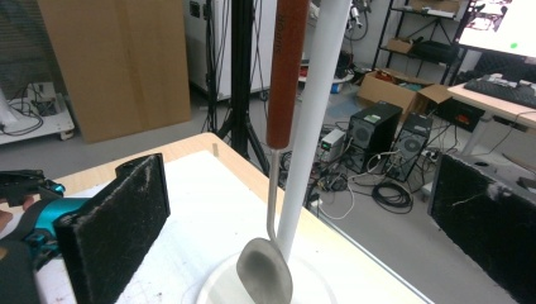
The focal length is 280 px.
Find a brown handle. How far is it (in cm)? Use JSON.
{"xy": [291, 14], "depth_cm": 14.5}
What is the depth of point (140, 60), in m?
1.72
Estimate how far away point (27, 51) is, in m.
1.96
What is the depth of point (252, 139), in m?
1.61
